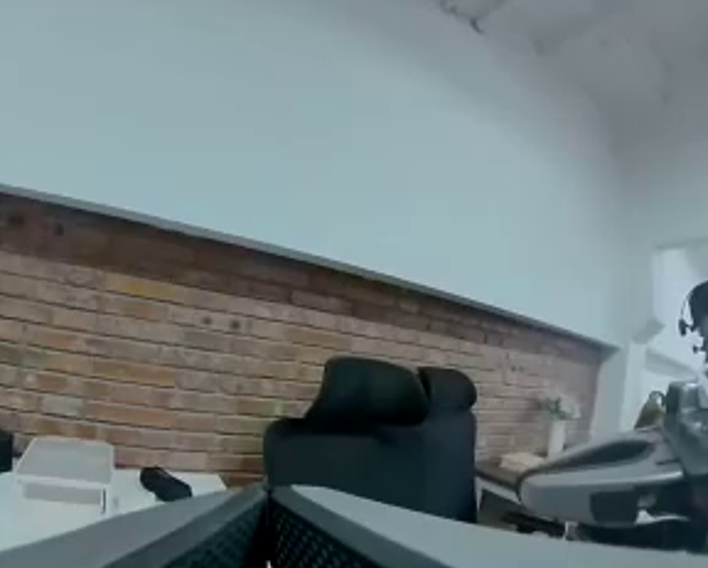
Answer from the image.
- Which of the spot at pixel column 360, row 512 and the spot at pixel column 18, row 335 is at the front, depth-wise?
- the spot at pixel column 360, row 512
- Work out how far the spot at pixel column 242, row 129 is from the camera's viewpoint.
- approximately 92.8 centimeters
- Which is further into the scene, the spot at pixel column 365, row 552 or the spot at pixel column 559, row 301?
- the spot at pixel column 559, row 301
- Give the depth of the spot at pixel column 74, row 207 relative to the camera.
- approximately 77.3 centimeters
